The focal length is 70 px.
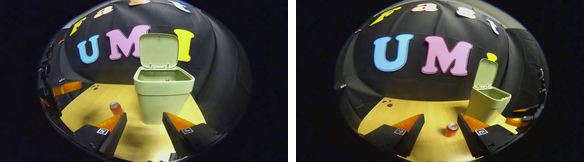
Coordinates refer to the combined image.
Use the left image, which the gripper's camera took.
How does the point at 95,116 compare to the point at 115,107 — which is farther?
the point at 95,116

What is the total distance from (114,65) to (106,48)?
196 mm

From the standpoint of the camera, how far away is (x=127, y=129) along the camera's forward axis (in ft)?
1.006

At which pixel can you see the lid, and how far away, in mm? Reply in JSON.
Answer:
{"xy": [158, 51], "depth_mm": 313}

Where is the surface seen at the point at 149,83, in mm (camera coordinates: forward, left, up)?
(199, -16, -2)

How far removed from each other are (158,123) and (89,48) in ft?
2.789

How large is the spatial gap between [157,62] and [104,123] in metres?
0.354

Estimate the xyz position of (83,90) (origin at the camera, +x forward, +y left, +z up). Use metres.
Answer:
(0.752, 0.863, -0.121)

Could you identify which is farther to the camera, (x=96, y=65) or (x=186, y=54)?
(x=96, y=65)

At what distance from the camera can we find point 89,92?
2.124 feet

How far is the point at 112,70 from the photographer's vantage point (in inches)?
25.21

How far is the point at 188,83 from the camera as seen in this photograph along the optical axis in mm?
192

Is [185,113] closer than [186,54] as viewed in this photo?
Yes

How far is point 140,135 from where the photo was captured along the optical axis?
0.268 meters

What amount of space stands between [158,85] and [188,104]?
40.4 cm

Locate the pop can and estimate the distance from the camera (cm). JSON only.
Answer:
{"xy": [116, 108], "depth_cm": 33.0}

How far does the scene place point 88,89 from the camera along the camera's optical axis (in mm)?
716

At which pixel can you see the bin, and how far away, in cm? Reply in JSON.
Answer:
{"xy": [162, 96], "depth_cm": 22.0}

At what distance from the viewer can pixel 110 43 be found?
447 millimetres

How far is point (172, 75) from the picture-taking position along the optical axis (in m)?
0.383
